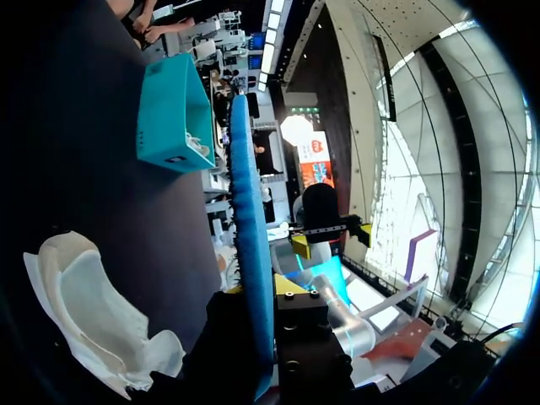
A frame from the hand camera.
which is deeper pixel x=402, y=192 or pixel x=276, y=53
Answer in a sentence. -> Pixel x=276, y=53 lies farther out.
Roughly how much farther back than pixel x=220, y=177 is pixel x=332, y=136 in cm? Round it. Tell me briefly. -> Close to 269 cm.
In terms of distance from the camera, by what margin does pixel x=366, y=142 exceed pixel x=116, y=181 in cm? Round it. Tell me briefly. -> 456 cm more distance.
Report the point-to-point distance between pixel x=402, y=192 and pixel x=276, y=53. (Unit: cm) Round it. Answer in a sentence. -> I get 643 cm.
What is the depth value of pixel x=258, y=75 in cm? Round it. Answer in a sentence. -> I'd estimate 553 cm.
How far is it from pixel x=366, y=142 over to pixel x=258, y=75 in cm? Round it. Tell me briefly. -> Close to 467 cm.
